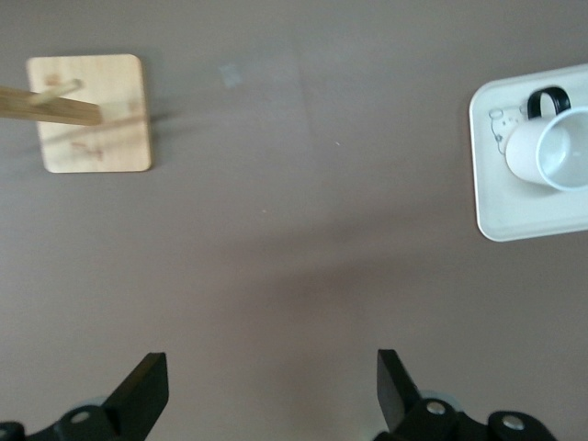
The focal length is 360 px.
Along the viewing direction, how far away is the tray near x=514, y=217?
50.8cm.
camera to the spot at x=362, y=45 distance pls
Estimated at 47.6cm.
distance from camera to the spot at x=32, y=245?
Close to 56.4cm.
From this vantage point, how far off is the spot at x=483, y=383?
Looks like 56.5cm.
How far off is the spot at x=463, y=40 from whoever took this picture?
About 46.7cm from the camera.
